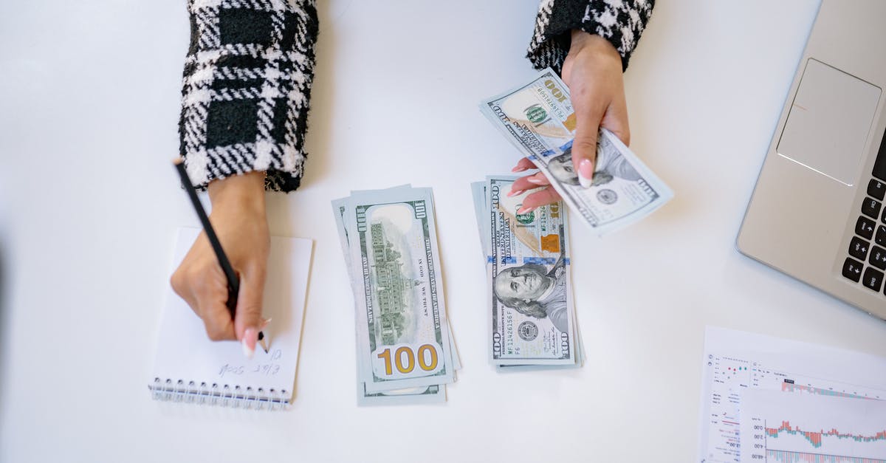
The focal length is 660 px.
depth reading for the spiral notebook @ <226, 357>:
20 inches
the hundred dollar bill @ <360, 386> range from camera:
20 inches
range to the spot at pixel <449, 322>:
20 inches
